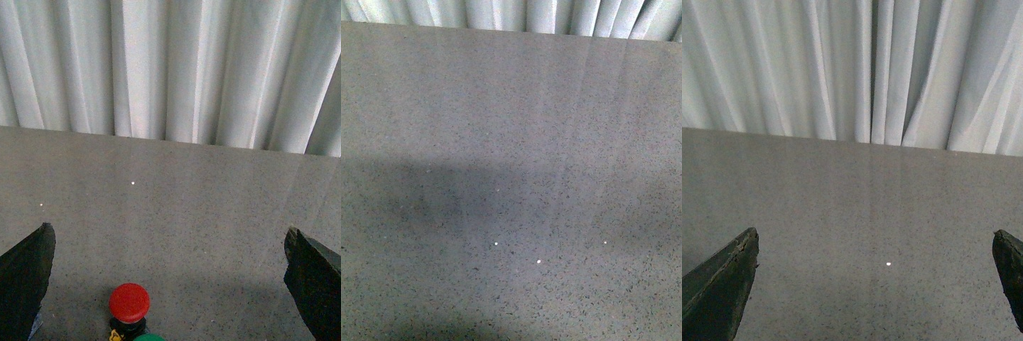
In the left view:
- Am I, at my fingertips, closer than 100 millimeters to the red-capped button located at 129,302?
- No
